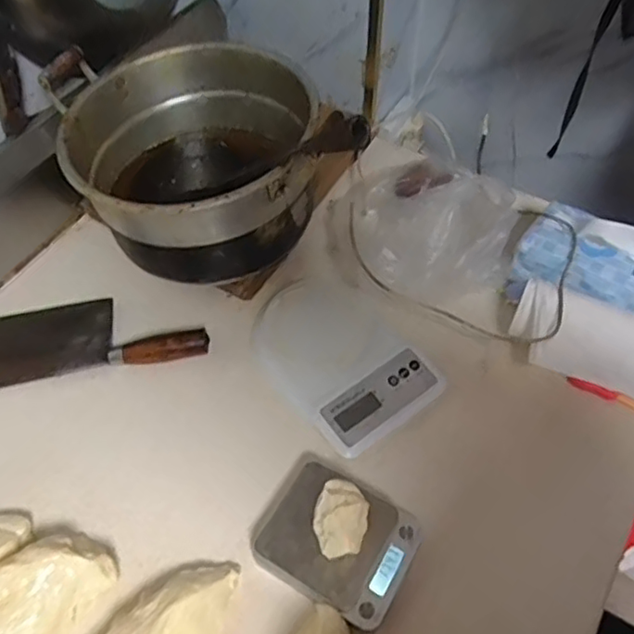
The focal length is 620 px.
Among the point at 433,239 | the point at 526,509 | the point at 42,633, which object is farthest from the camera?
the point at 433,239

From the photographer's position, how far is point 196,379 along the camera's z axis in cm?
67.6

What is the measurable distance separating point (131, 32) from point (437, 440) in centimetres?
62.4

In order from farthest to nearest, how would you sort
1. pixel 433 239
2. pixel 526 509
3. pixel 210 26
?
pixel 210 26, pixel 433 239, pixel 526 509

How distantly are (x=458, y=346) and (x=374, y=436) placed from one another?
0.473ft

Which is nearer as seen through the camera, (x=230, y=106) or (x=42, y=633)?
(x=42, y=633)

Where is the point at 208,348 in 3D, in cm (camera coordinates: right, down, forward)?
(-12.1, 3.5, 69.2)

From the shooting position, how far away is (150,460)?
0.632 metres

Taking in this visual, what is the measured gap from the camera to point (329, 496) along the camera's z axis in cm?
54.2

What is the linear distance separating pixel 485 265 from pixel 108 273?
0.455 m

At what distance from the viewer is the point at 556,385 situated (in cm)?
66.9

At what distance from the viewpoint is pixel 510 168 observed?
0.974 meters

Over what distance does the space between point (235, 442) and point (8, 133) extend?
0.441 m

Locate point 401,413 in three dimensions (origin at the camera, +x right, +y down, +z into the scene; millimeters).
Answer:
(88, 101, 645)

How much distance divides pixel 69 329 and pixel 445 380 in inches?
16.82

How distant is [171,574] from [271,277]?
36.7 cm

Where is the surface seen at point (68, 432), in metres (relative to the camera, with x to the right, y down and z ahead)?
(-0.258, 0.120, 0.645)

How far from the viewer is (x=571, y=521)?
612mm

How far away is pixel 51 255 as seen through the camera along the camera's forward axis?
0.792m

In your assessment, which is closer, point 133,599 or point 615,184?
point 133,599

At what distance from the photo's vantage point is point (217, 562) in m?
0.571

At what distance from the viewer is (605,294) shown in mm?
674

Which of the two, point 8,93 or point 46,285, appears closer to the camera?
point 8,93
